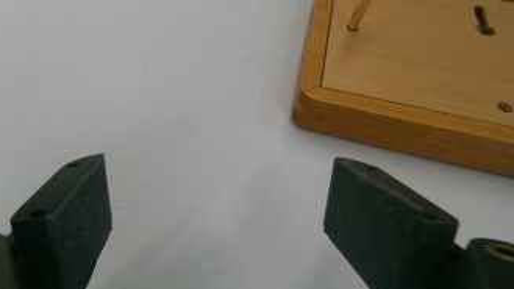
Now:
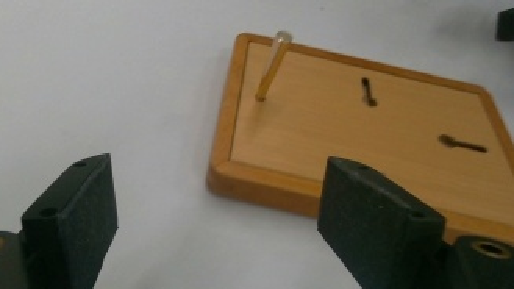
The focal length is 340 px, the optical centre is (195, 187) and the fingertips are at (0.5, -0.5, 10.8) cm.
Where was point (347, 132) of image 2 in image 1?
[457, 61]
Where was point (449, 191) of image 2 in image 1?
out of view
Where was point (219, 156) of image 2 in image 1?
[309, 83]
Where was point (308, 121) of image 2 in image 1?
[409, 50]
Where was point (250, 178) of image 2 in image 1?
[344, 105]
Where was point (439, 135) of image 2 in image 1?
out of view
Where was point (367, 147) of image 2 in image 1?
[484, 76]
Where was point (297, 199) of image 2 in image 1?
[398, 128]
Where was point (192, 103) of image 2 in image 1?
[274, 42]
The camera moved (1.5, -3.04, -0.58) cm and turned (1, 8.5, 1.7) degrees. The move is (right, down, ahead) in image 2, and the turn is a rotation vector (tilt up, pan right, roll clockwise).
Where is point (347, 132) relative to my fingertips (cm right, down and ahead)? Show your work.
In image 1: (457, 61)
Lens distortion: small
With the camera's turn undone = (457, 61) rotated by (-1, -8.5, -1.7) degrees = (380, 73)
Disparity in y = 73 - 132 = -59 px
Pixels from centre = 73 - 187 = -114 px
Depth = (focal length * move down - pixels from centre * move ahead) / disparity = (340 * (-3.04) - (-114) * (-0.58)) / (-59) = (-1033.6 - 66.12) / (-59) = -1099.72 / (-59) = 18.6 cm
Right of the camera = (x - centre x) * depth / focal length = (347 - 195) * 18.6 / 340 = 8.3 cm
Down from the camera = (y - centre y) * depth / focal length = (132 - 187) * 18.6 / 340 = -3.0 cm
From the fingertips = (right, down, depth) - fingertips = (8.3, -3.0, 18.6) - (0.5, -0.5, 10.8) = (7.8, -2.5, 7.8) cm
Is that point where the fingertips would close? no
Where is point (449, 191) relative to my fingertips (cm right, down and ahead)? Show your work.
In image 1: out of view, so can't triangulate
Depth ~ 16.9 cm
Right of the camera = (x - centre x) * depth / focal length = (449 - 195) * 16.9 / 340 = 12.6 cm
Down from the camera = (y - centre y) * depth / focal length = (191 - 187) * 16.9 / 340 = 0.2 cm
From the fingertips = (right, down, depth) - fingertips = (12.6, 0.2, 16.9) - (0.5, -0.5, 10.8) = (12.1, 0.7, 6.1) cm
Is that point where the fingertips would close? no
